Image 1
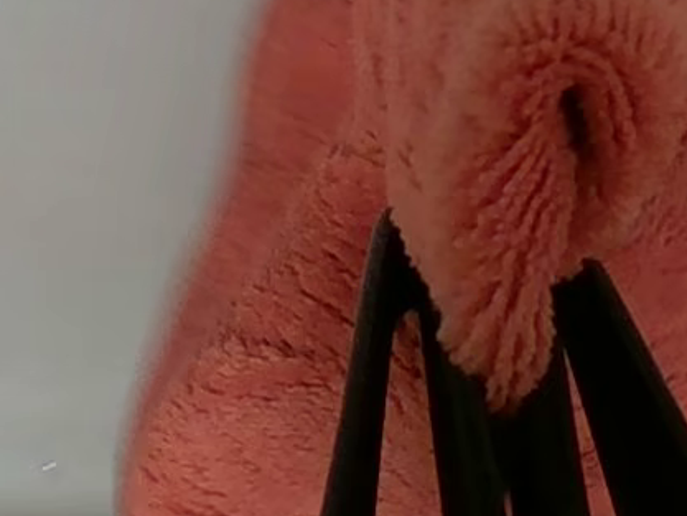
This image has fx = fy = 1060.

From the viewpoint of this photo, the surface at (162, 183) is 214 millimetres away.
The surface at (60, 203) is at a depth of 221 millimetres.
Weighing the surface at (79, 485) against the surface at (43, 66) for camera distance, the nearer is the surface at (43, 66).
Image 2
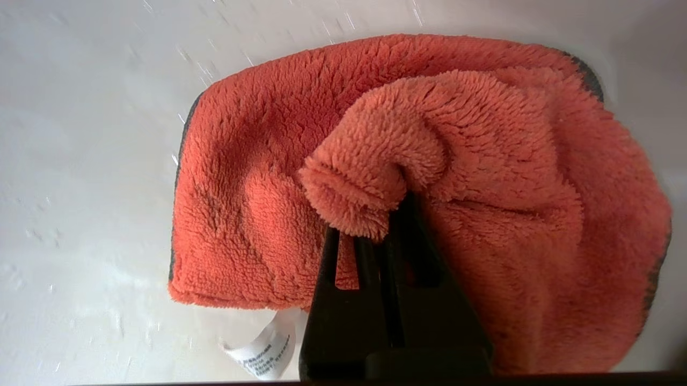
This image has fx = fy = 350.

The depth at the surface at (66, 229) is 147 millimetres.
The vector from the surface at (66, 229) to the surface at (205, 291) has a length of 72 millimetres.
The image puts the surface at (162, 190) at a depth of 146 millimetres.
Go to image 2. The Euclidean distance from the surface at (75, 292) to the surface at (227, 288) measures 81 millimetres.
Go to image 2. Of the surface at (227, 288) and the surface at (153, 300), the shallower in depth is the surface at (227, 288).
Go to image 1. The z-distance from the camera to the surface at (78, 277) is 226 millimetres.
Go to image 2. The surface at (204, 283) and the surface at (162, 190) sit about 46 millimetres from each other.
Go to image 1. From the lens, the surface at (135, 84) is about 208 millimetres away.
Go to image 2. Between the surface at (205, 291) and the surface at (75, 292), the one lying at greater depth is the surface at (75, 292).
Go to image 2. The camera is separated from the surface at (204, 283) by 129 millimetres.
